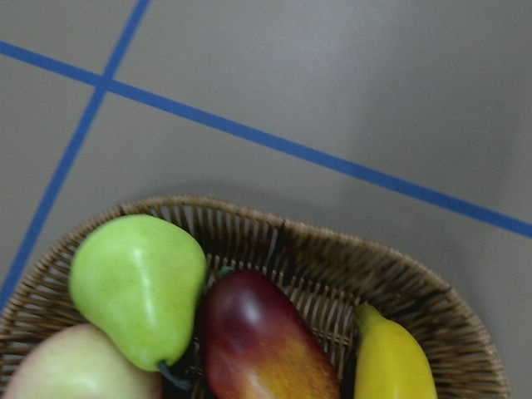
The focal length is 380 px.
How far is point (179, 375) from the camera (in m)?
0.211
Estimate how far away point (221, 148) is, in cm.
28.8
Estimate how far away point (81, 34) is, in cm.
30.3
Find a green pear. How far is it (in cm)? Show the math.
Pixel: (161, 263)
Endpoints: (92, 232), (192, 328)
Span in the image = √((192 - 92)² + (328 - 232)²) = 139 px
Physical span ≈ 8.0 cm
Depth = focal length × physical span / span in the image = 380 × 8.0 / 139 = 21.9 cm
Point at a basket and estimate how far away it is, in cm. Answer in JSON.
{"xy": [329, 270], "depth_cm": 25.4}
